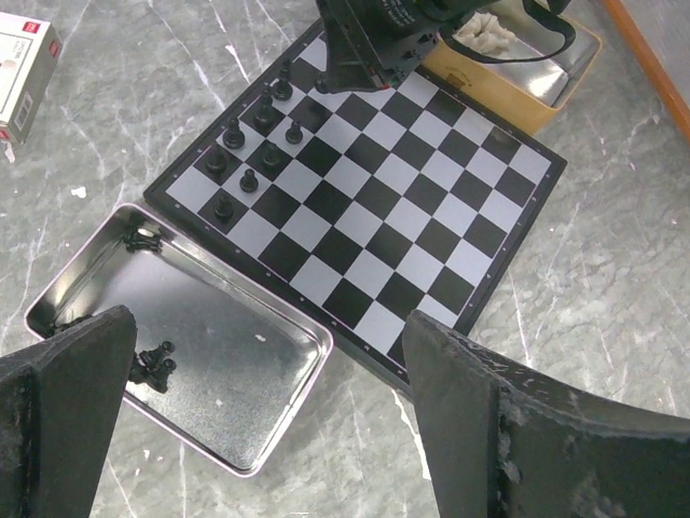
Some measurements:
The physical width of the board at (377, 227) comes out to 283 mm.
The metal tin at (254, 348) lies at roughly 370 mm from the camera.
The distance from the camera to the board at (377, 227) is 400 mm.
